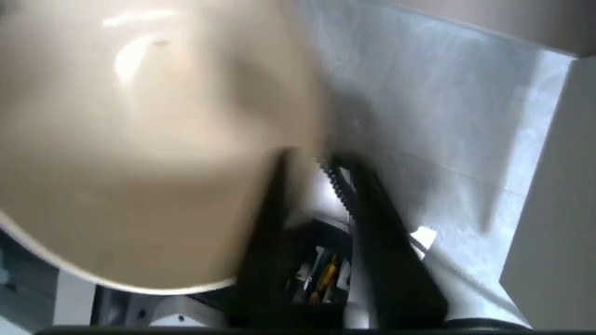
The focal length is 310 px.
<question>does the point at (403, 162) exceed 0.3 meters in distance from the camera
A. Yes
B. No</question>
<answer>A</answer>
<question>Would the point at (390, 70) be more than 1 meter from the camera in this shot?
A. No
B. Yes</question>
<answer>A</answer>
<question>Need depth of the point at (511, 271) from the camera.
A. 0.18 meters
B. 0.51 meters
C. 0.31 meters
D. 0.11 meters</question>
<answer>B</answer>
